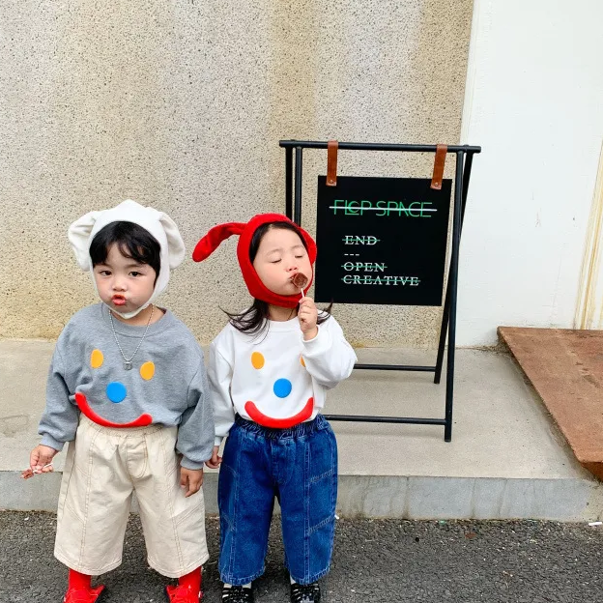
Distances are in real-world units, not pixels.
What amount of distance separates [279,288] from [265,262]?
91 mm

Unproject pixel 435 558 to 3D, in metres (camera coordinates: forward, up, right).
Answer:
(2.95, -0.98, 0.51)

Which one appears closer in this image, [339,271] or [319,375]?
[319,375]

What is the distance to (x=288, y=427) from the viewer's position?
251 cm

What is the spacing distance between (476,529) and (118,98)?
9.13 feet

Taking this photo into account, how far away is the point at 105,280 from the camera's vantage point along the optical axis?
2310 millimetres

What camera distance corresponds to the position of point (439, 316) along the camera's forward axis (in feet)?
14.6

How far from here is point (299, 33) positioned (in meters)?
4.06

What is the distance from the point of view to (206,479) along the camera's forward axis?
3.15m

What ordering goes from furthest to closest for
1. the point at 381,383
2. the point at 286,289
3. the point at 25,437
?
the point at 381,383
the point at 25,437
the point at 286,289

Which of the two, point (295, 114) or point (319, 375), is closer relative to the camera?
point (319, 375)

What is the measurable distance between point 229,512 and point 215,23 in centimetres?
258

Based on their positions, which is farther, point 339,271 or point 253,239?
point 339,271

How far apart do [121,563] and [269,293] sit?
1.20 metres

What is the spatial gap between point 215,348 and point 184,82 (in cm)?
207

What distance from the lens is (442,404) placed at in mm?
3771

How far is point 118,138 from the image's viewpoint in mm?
4194

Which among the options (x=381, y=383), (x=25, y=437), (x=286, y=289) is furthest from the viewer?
(x=381, y=383)

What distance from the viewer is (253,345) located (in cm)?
248

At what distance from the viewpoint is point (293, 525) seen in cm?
259

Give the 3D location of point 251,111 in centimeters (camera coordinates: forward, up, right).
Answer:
(415, 100, -26)

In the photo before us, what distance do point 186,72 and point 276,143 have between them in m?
0.59

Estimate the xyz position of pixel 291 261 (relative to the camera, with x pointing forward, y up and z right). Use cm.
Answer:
(238, 12, -3)
